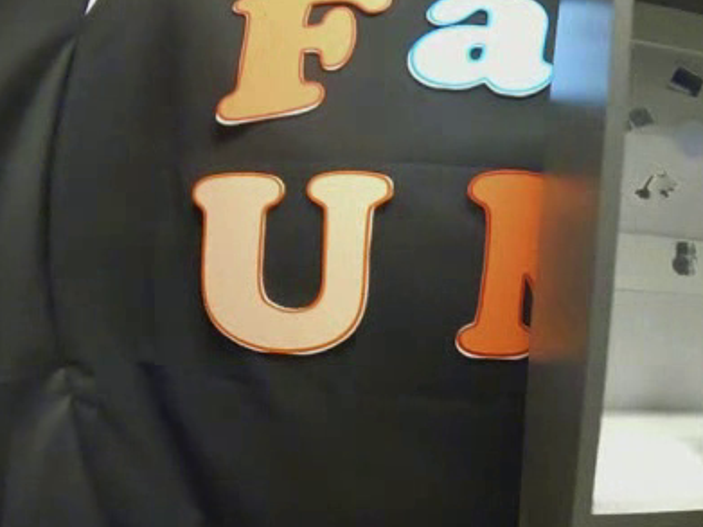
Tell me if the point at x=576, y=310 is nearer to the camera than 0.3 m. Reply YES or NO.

NO

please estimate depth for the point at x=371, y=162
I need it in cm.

90.8 cm.

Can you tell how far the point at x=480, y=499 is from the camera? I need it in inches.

33.0 in, roughly.

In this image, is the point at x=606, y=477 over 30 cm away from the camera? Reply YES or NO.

YES

